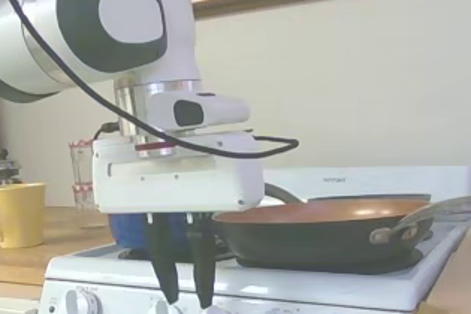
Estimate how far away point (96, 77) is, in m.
0.491
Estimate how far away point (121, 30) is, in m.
0.477
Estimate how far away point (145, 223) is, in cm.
61.8
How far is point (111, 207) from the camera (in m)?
0.633
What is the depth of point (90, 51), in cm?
46.7
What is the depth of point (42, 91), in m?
0.534
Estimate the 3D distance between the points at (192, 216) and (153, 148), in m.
0.075
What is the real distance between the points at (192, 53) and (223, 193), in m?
0.142
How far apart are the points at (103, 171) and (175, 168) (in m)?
0.097
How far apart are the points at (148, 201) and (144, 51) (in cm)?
16.1
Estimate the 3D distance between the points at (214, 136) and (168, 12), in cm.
12.3
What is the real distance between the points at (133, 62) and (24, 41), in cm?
8.9
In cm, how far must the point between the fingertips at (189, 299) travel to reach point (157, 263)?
5.0
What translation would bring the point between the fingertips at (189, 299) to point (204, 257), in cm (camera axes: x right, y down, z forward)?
1.7, -4.6, -2.9
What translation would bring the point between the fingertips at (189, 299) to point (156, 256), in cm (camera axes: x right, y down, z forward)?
-3.4, -4.5, 0.0
